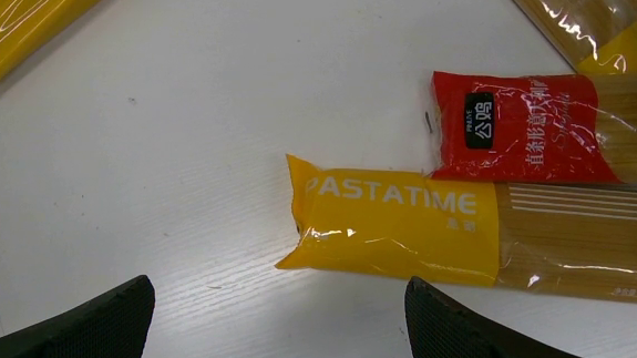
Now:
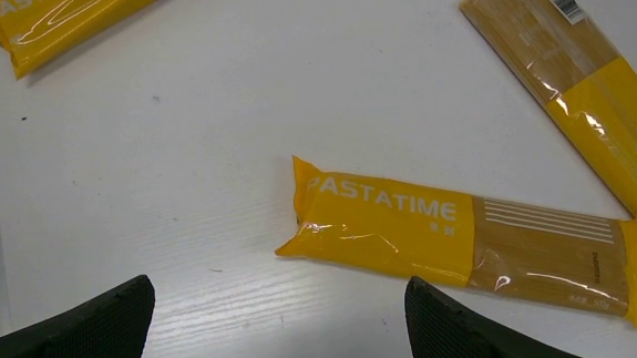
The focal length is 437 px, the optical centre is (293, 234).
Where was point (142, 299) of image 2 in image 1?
on the gripper
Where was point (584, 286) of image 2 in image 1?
[635, 275]
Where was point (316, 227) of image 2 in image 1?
[318, 235]
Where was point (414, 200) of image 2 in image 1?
[428, 193]
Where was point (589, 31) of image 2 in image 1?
out of view
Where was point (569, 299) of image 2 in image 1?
[615, 293]
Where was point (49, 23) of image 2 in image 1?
[2, 28]
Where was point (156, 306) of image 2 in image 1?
[154, 331]
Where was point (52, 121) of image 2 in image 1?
[24, 137]
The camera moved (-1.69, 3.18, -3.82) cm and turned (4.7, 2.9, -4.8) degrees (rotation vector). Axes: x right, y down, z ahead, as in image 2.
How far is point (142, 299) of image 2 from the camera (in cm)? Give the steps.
Match in image 1: it moves with the camera, so can't triangulate
Depth ≈ 13.8 cm
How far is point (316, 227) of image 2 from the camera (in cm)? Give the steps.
Match in image 1: (318, 235)
Lens distortion: small
With the camera's turn undone = (318, 235) rotated by (-4.7, -2.9, 4.8) degrees = (294, 272)
Parallax in y = 272 − 227 = 45 px
Pixels from centre = 272 − 234 = 38 px
Depth = (focal length × move down − pixels from centre × move ahead) / parallax = (437 × 3.18 − 38 × (-3.82)) / 45 = (1389.66 − (-145.16)) / 45 = 1534.82 / 45 = 34.1 cm
